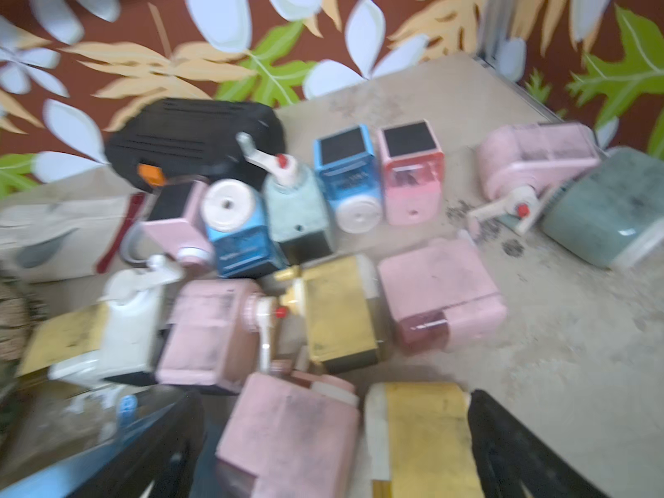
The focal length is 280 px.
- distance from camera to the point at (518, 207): 25.6 centimetres
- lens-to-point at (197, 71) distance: 44.2 centimetres
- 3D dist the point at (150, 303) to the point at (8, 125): 47.1 centimetres
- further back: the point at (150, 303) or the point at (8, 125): the point at (8, 125)
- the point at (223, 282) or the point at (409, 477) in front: the point at (409, 477)
